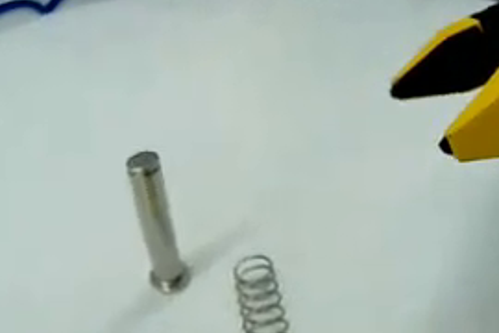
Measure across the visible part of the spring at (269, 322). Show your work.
Real size ≈ 1.7 cm
Opposite edges: (242, 328), (288, 318)
Size in pixels = √((288 − 242)² + (328 − 318)²) = 47 px
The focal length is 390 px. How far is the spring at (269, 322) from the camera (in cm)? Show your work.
Distance from the camera = focal length × real size / size in pixels = 390 × 1.7 / 47 = 14.1 cm
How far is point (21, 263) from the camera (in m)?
0.158
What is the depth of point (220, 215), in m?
0.190
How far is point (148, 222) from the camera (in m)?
0.132
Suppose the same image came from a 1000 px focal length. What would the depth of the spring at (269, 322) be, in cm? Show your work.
Distance from the camera = focal length × real size / size in pixels = 1000 × 1.7 / 47 = 36.2 cm
